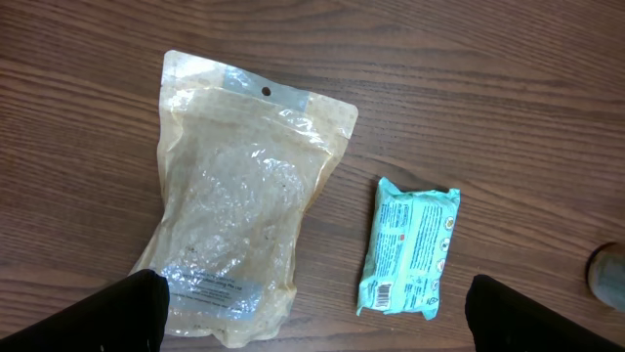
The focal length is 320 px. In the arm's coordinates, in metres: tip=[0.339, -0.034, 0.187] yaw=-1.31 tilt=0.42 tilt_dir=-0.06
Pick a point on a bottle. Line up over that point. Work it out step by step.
Bottle: pixel (606, 262)
Going straight down, the gripper lands at: (283, 207)
Error right in the picture ≈ 0.325 m
Error up in the picture ≈ -0.062 m
Picture right, in the arm's axes = (cos(yaw), sin(yaw)) = (cos(-1.31), sin(-1.31)) = (0.258, -0.966)
Picture up, in the arm's axes = (-sin(yaw), cos(yaw)) = (0.966, 0.258)
Move = error right × picture right + error up × picture up = 0.325 × (0.258, -0.966) + (-0.062) × (0.966, 0.258) = (0.024, -0.330) m
New position = tip + move = (0.339, -0.034) + (0.024, -0.330) = (0.363, -0.364) m
Length of the move = √(0.024² + (-0.330)²) = 0.331 m
Lined up already (within 0.02 m)? 0.331 ≥ 0.02, so no
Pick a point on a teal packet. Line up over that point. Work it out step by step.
Teal packet: pixel (415, 214)
Going straight down, the gripper lands at: (283, 207)
Error right in the picture ≈ 0.115 m
Error up in the picture ≈ -0.008 m
Picture right, in the arm's axes = (cos(yaw), sin(yaw)) = (cos(-1.31), sin(-1.31)) = (0.258, -0.966)
Picture up, in the arm's axes = (-sin(yaw), cos(yaw)) = (0.966, 0.258)
Move = error right × picture right + error up × picture up = 0.115 × (0.258, -0.966) + (-0.008) × (0.966, 0.258) = (0.022, -0.113) m
New position = tip + move = (0.339, -0.034) + (0.022, -0.113) = (0.361, -0.147) m
Length of the move = √(0.022² + (-0.113)²) = 0.115 m
Lined up already (within 0.02 m)? 0.115 ≥ 0.02, so no
